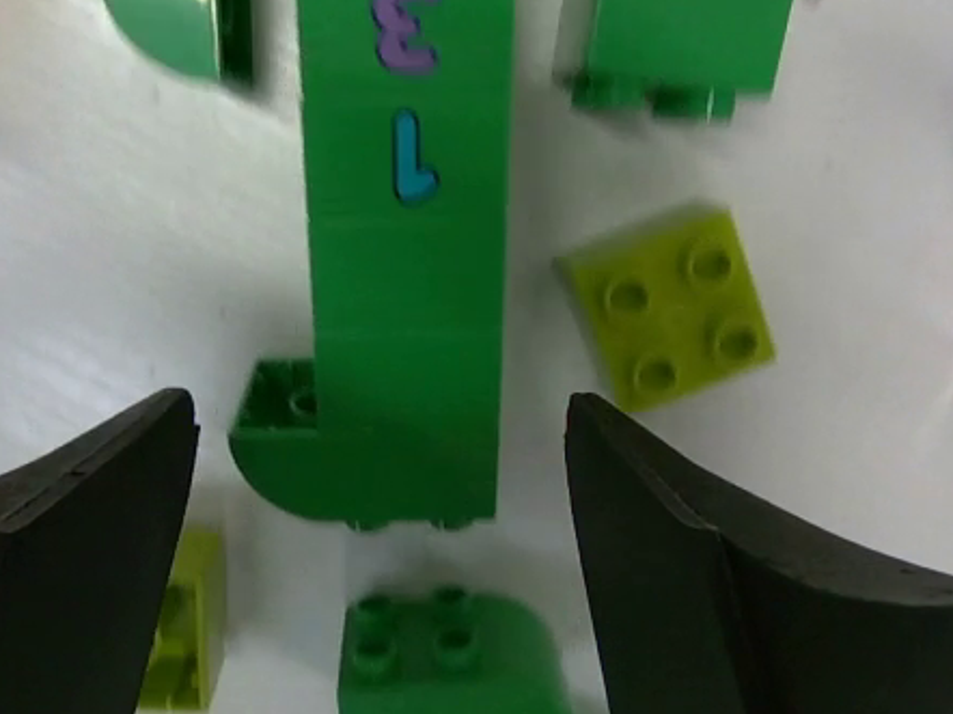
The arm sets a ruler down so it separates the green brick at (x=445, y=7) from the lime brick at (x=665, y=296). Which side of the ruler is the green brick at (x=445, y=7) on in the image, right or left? left
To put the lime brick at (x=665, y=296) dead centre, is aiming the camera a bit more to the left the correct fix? no
